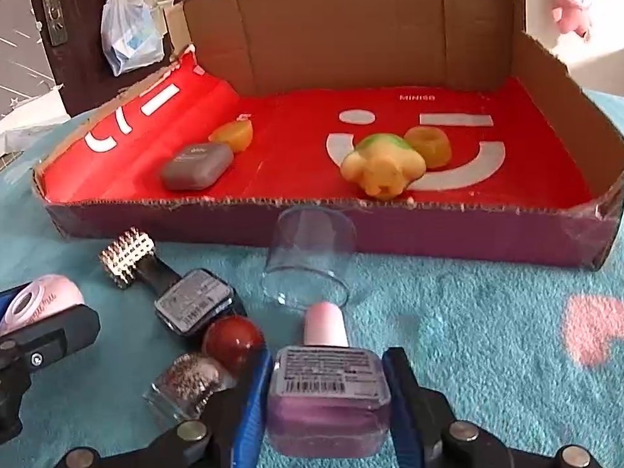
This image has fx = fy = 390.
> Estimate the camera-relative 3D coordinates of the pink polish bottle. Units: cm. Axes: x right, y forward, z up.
(0.1, 9.9, -3.6)
